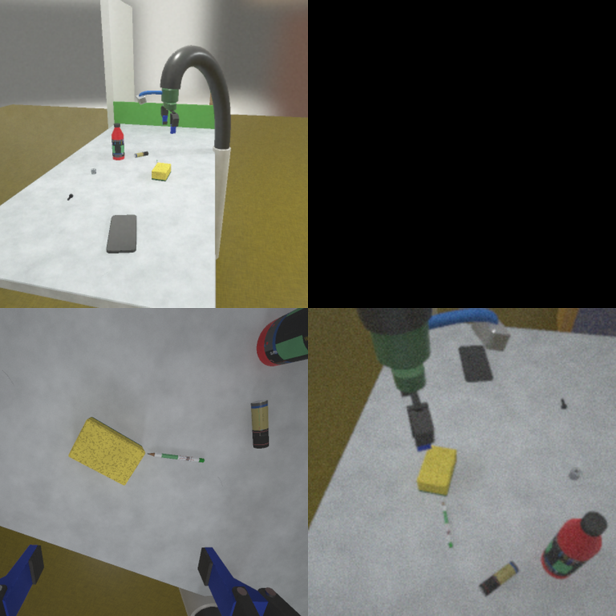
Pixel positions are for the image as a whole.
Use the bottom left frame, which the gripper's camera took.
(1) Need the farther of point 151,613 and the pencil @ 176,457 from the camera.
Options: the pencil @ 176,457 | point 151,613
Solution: point 151,613
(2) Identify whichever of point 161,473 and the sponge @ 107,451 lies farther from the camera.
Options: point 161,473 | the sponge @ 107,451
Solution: point 161,473
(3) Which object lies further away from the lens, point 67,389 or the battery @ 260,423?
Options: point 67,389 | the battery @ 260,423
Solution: the battery @ 260,423
